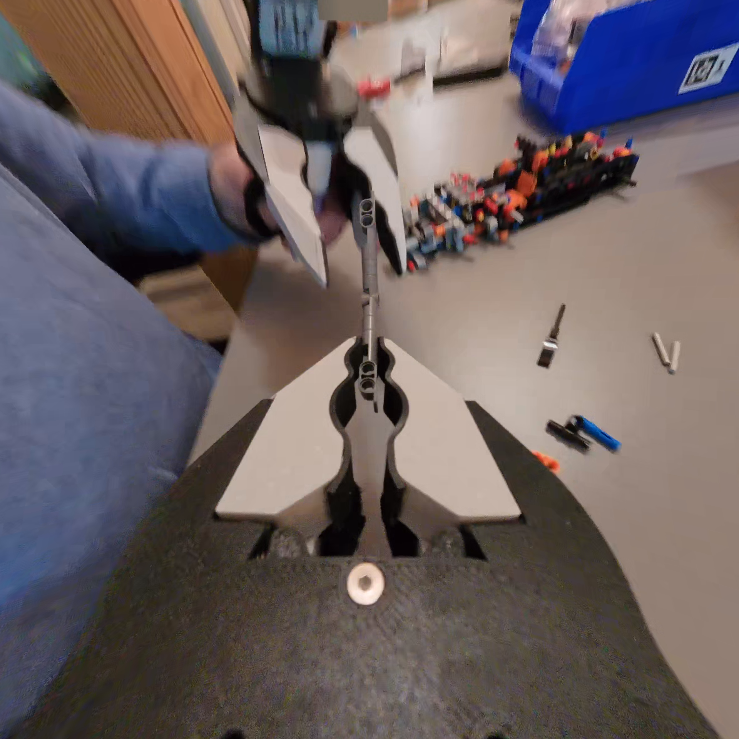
The vector from the spot at pixel (x=481, y=458) to the grey lego beam at (x=368, y=304) has a length of 92 millimetres.
From the lens, the grey lego beam at (x=368, y=304) is about 146 millimetres away.
The distance between the camera and the spot at pixel (x=430, y=321) comes out to 261 millimetres.
Relative to the camera, the spot at pixel (x=101, y=200) is deeper than the spot at pixel (x=477, y=726) by 262 millimetres.
A straight line from the spot at pixel (x=199, y=167) to the spot at pixel (x=477, y=726) would be 382 millimetres long.
Given the spot at pixel (x=481, y=458) and the spot at pixel (x=199, y=167), the farther one from the lens is the spot at pixel (x=199, y=167).
Of the spot at pixel (x=601, y=181) and the spot at pixel (x=214, y=259), the camera is farther from the spot at pixel (x=214, y=259).
